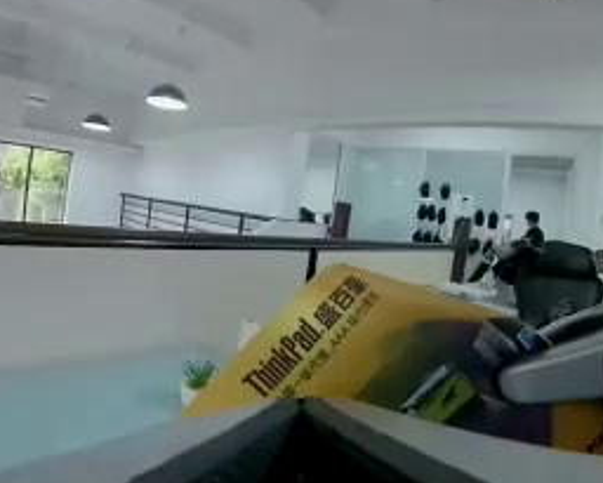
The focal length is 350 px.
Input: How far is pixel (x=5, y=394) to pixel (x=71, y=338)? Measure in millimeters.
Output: 192 mm
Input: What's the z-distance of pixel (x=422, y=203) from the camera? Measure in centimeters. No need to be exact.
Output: 519 cm
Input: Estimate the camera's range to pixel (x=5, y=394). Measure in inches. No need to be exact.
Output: 18 in
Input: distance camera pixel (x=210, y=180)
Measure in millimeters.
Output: 5595 mm
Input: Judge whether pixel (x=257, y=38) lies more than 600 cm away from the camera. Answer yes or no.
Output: no
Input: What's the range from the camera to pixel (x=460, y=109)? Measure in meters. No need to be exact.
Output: 3.13 m
